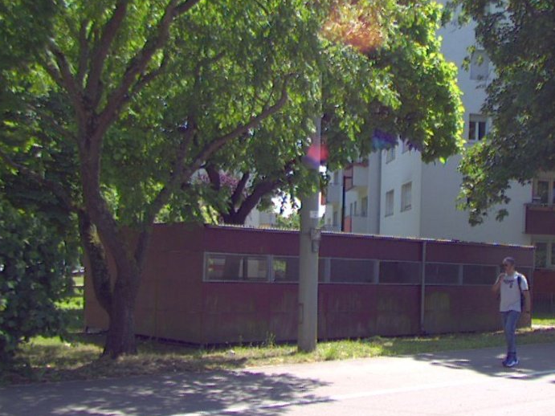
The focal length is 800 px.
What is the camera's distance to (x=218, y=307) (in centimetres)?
1499

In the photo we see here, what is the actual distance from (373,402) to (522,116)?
15611 millimetres

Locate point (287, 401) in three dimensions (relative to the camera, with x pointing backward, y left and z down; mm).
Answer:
(-8533, -116, 2027)

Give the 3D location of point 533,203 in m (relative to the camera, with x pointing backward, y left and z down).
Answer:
(-33.93, -10.83, -0.15)

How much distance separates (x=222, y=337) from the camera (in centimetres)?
1497

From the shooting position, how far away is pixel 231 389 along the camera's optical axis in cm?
917

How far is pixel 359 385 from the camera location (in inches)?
385

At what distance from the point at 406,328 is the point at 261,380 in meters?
9.07

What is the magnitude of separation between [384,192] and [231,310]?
27474 mm

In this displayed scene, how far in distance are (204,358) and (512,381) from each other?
469cm

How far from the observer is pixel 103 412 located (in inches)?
298

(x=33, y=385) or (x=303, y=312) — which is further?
(x=303, y=312)

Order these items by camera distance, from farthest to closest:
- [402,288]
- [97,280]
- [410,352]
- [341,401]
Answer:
[402,288]
[410,352]
[97,280]
[341,401]

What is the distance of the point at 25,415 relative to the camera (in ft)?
23.9

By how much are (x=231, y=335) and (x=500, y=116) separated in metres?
9.11

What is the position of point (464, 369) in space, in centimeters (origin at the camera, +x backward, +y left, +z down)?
(-1163, -276, 229)

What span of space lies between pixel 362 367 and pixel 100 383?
398 centimetres

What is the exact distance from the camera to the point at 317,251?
44.9 feet

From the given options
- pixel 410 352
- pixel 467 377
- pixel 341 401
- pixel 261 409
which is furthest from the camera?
pixel 410 352

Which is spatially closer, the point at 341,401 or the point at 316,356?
the point at 341,401

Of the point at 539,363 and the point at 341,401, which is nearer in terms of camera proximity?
the point at 341,401

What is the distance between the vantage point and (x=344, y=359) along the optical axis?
12283mm

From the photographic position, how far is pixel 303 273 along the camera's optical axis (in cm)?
1369
